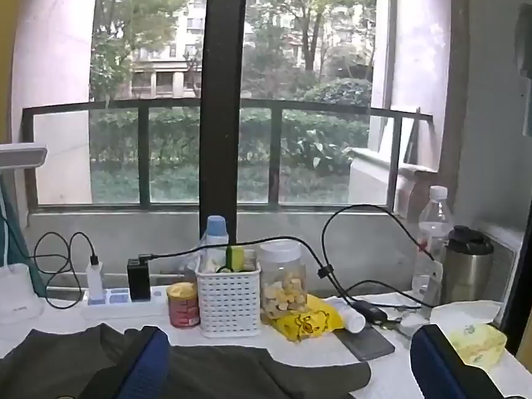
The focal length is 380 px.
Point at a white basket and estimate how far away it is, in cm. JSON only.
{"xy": [227, 295], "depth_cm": 55.1}
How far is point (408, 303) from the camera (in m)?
0.673
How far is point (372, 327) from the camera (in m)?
0.587
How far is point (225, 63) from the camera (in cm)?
59.5
